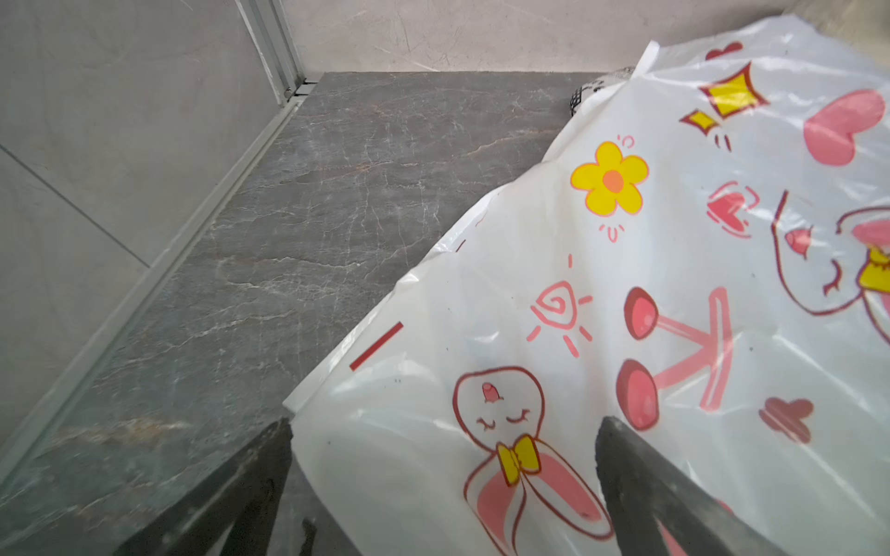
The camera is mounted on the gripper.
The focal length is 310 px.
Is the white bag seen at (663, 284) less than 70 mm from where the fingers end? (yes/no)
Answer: no
